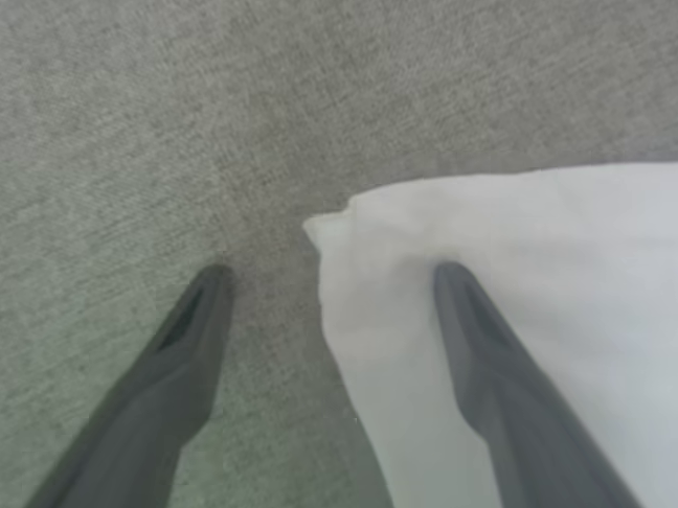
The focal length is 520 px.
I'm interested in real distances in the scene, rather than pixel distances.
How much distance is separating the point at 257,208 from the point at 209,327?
0.026 m

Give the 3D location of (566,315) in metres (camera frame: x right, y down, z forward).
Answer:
(0.045, 0.012, 0.100)

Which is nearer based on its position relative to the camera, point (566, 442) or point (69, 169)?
point (566, 442)

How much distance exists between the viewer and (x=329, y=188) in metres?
0.101

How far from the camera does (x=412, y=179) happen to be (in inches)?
3.96

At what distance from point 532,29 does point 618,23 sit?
0.059 ft

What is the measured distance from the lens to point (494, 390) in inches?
2.89

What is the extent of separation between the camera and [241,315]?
3.96 inches

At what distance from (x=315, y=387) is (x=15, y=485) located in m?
0.062

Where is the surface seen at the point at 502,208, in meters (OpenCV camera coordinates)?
(0.032, -0.009, 0.099)

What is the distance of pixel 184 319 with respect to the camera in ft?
0.299

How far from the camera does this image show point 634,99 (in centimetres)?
10.0

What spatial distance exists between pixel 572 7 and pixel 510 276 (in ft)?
0.187

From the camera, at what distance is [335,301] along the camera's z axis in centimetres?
9.9

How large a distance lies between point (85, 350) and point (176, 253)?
2.6 centimetres

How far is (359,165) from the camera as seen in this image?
101 mm

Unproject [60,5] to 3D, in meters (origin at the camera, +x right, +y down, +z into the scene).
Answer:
(-0.059, -0.053, 0.108)

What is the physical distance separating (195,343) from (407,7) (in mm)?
78

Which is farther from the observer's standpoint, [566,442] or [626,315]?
[626,315]

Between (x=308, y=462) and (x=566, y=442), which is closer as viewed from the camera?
(x=566, y=442)

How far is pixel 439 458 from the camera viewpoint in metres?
0.097
